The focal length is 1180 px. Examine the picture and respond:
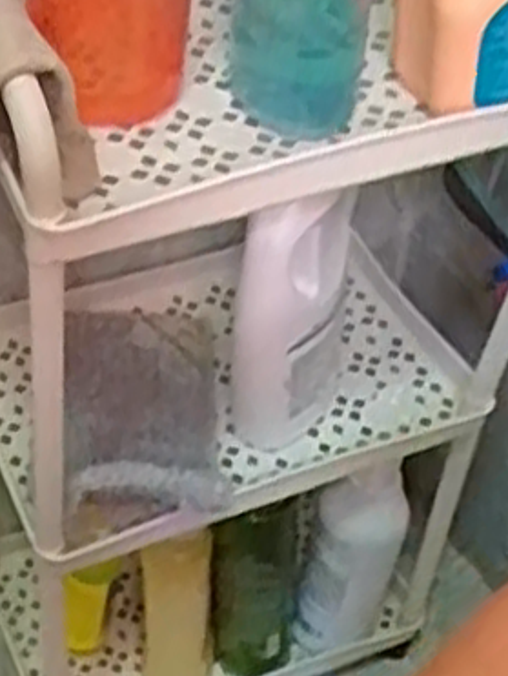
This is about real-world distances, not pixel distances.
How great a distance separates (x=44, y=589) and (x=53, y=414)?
0.43 metres

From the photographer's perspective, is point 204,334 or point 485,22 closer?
point 485,22

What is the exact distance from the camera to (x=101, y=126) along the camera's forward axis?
1.857ft

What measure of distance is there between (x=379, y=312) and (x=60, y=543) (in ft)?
0.99

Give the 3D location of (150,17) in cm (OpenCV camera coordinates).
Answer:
(-5.1, -15.8, 57.5)

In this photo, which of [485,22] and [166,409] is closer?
[485,22]

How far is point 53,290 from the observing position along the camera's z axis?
1.671 feet

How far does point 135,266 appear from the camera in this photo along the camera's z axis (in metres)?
0.83

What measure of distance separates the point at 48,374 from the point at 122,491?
10.6 cm

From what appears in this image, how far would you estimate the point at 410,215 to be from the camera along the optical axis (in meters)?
0.95

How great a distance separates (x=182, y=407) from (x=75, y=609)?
0.21m

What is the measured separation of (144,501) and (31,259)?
0.22 m

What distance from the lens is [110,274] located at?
823mm

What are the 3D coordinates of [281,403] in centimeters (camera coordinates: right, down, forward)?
(1.6, 4.0, 72.6)

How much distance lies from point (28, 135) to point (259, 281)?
0.718 feet

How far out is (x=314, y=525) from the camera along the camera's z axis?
84.8 centimetres

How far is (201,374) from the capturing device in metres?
0.78

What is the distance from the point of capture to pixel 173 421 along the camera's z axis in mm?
766

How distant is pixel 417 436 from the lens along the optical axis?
2.551ft

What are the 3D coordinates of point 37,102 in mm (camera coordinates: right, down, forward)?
(-86, -93, 460)
